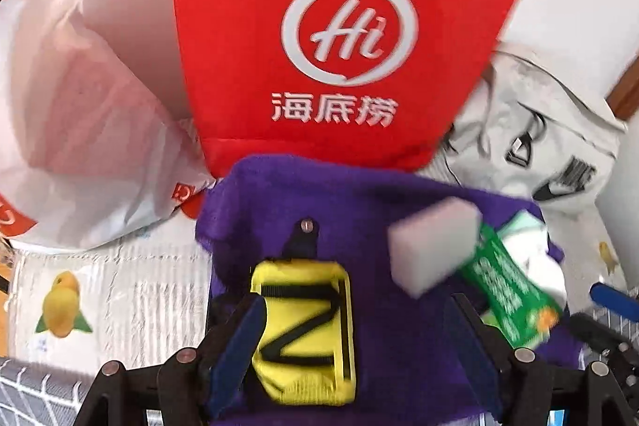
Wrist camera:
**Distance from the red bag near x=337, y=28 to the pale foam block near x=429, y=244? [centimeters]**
The distance is about 16.4 cm.

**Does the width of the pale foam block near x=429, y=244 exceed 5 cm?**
yes

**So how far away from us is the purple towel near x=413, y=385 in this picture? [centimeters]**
19.9 cm, roughly.

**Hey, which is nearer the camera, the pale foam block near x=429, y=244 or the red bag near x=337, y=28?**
Pretty sure it's the red bag.

